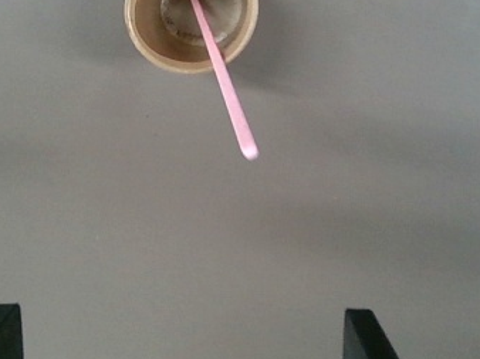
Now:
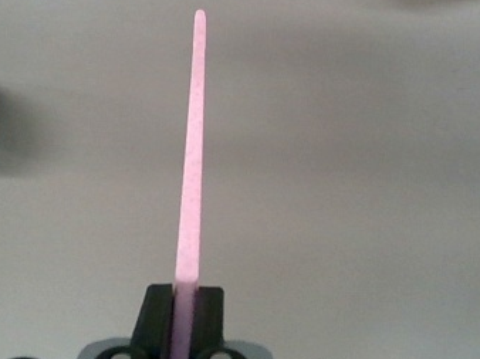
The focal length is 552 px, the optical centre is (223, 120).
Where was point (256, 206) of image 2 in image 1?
out of view
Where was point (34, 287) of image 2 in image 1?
out of view
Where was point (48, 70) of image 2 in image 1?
out of view
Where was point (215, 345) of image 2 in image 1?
on the gripper
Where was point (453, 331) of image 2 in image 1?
out of view
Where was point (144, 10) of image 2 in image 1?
out of view
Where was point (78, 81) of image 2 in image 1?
out of view
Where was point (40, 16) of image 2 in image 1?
out of view
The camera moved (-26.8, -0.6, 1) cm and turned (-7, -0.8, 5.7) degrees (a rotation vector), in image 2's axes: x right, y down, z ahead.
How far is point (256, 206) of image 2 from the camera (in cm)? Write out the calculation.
Match in image 1: out of view, so can't triangulate
Depth ≈ 52.3 cm
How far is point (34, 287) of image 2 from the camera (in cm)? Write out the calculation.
Match in image 1: out of view, so can't triangulate
Depth ≈ 55.0 cm
